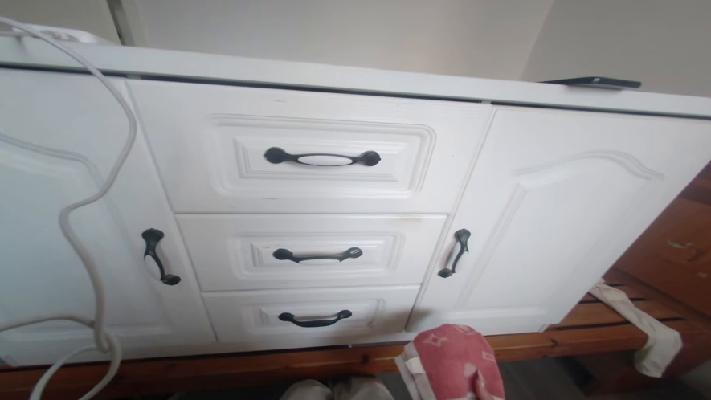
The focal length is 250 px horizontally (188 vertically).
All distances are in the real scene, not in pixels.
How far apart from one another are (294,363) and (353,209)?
53.9cm

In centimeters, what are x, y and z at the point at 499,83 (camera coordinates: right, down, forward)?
(15.7, -17.0, 28.6)

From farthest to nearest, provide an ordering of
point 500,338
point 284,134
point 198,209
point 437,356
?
point 500,338
point 437,356
point 198,209
point 284,134

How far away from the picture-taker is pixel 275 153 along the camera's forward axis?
0.286m

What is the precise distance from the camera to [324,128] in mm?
291

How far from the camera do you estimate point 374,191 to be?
0.351 metres

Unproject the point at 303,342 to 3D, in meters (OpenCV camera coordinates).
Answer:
(-0.117, 0.423, 0.540)

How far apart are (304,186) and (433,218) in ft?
0.694

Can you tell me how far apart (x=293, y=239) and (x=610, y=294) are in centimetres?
116.7

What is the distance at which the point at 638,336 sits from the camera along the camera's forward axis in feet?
2.469

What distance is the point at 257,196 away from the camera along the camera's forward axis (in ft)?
1.074

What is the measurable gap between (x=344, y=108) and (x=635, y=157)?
444mm

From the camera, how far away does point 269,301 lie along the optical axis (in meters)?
0.456

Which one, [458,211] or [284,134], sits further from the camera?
[458,211]

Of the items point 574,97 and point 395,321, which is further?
point 395,321

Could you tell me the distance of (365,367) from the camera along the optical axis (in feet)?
1.975

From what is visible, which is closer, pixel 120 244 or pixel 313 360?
pixel 120 244

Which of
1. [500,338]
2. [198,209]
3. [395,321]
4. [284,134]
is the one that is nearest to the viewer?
[284,134]

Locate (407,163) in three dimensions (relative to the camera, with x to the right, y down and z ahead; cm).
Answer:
(6.8, -6.3, 33.7)

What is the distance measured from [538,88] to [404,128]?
0.157 metres

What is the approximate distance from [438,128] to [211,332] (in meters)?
0.636

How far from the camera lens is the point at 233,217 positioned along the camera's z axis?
34.5 centimetres

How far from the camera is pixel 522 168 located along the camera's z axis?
37.2 cm
